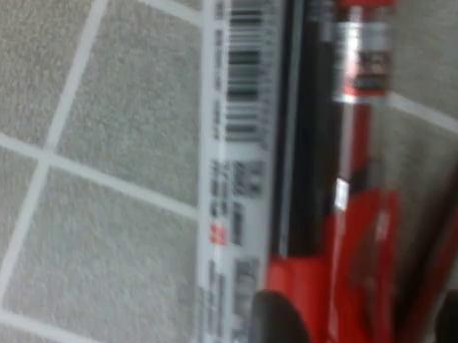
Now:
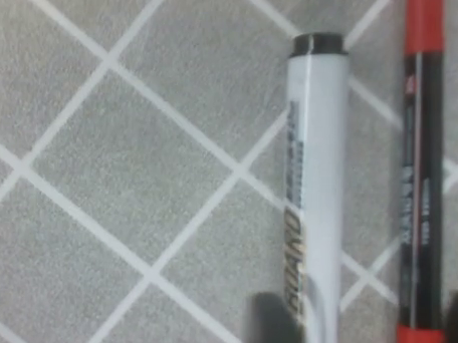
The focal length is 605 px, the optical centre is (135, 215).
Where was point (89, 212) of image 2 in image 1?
out of view
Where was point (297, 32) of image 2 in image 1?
out of view
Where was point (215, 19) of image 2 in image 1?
out of view
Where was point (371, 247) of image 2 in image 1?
[36, 117]
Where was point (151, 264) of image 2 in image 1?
out of view
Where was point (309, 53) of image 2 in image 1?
out of view
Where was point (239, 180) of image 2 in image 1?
out of view
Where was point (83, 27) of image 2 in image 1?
out of view
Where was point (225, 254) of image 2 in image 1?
out of view
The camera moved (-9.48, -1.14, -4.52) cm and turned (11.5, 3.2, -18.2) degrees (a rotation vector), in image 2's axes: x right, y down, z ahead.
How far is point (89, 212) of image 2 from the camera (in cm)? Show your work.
Same point in image 1: out of view, so can't triangulate
Estimated depth ≈ 17.9 cm
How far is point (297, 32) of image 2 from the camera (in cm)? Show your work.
Same point in image 1: out of view, so can't triangulate
Estimated depth ≈ 17.7 cm
